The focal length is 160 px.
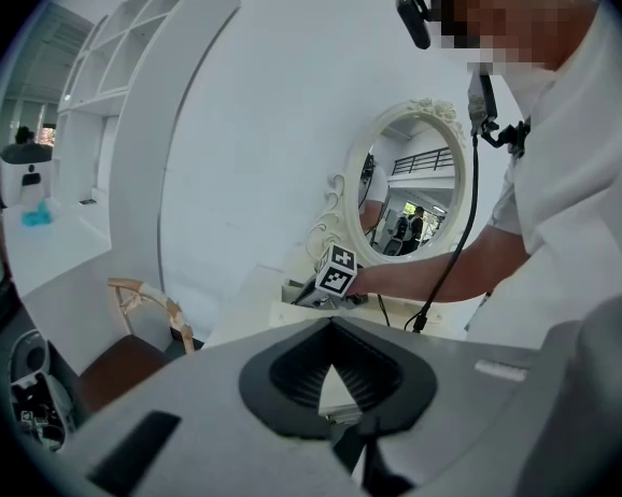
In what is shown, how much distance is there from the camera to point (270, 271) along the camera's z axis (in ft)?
2.186

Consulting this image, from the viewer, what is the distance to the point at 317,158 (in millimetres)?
523

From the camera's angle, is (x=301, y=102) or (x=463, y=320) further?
(x=463, y=320)

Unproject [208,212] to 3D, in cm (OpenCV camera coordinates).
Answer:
(-42.8, -14.6, 61.1)

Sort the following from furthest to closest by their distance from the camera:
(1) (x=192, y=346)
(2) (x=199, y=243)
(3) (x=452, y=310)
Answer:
(3) (x=452, y=310), (2) (x=199, y=243), (1) (x=192, y=346)

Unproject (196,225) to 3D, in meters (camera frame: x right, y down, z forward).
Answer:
(-0.500, -0.097, 0.632)

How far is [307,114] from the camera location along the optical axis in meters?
0.474

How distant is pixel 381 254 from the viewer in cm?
61.9

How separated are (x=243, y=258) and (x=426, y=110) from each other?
963 millimetres

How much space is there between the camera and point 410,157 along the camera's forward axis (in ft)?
1.743

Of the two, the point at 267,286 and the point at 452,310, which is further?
the point at 452,310

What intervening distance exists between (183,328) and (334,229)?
0.584m

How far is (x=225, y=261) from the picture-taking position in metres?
0.682

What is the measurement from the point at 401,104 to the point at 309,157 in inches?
15.98

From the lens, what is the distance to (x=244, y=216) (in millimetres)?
611

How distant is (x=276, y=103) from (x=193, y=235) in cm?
63.5

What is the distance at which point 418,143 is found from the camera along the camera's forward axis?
0.506 m

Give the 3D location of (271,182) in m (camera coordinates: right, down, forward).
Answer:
(-0.146, -0.241, 0.562)

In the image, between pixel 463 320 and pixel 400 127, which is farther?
pixel 463 320

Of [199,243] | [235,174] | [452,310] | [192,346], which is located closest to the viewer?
[192,346]

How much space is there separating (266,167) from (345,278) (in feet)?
1.578

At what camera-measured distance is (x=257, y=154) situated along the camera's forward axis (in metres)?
0.532

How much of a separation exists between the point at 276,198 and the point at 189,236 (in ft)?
1.451
